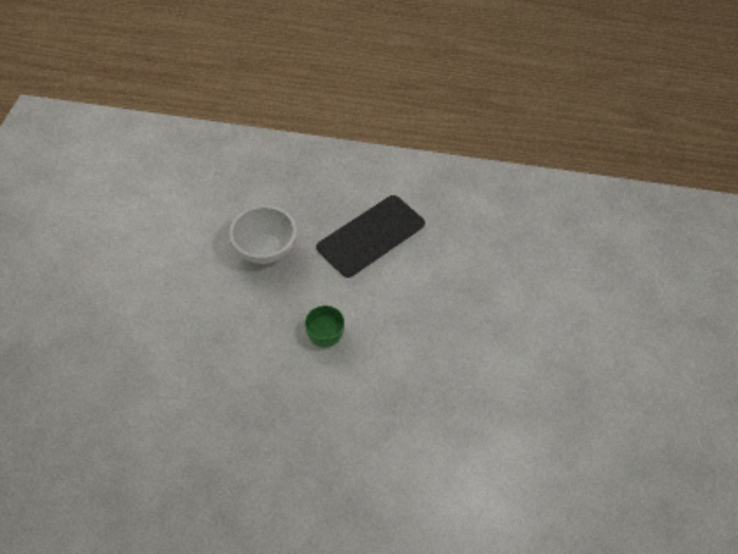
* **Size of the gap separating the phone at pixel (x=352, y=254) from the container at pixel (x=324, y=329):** 6 centimeters
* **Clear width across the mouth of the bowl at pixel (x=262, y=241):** 8 centimeters
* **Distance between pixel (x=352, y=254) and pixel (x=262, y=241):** 12 centimeters
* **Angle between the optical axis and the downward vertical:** 35 deg
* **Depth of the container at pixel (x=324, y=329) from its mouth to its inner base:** 2 centimeters
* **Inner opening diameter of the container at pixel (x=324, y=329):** 5 centimeters
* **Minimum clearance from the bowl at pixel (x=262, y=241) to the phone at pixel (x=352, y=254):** 3 centimeters
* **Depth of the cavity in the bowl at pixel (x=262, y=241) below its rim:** 3 centimeters
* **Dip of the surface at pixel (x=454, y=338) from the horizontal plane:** 0 deg
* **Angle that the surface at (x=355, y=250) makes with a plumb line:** 90 deg
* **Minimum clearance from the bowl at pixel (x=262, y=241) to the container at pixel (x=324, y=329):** 9 centimeters
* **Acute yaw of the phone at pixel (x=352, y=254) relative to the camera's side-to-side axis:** 41 deg
